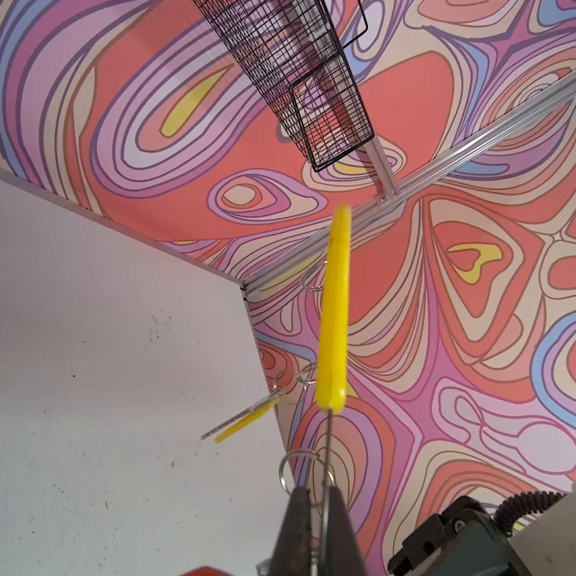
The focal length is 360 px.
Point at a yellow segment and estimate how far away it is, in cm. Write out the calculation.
Pixel: (189, 102)
Endpoints: (163, 135), (211, 74)
Size in the image = √((211 - 163)² + (135 - 74)²) = 78 px
True size ≈ 11.6 cm
Distance = focal length × true size / size in the image = 360 × 11.6 / 78 = 53.5 cm
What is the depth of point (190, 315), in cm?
72.0
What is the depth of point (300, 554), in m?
0.07
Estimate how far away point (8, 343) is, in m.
0.41
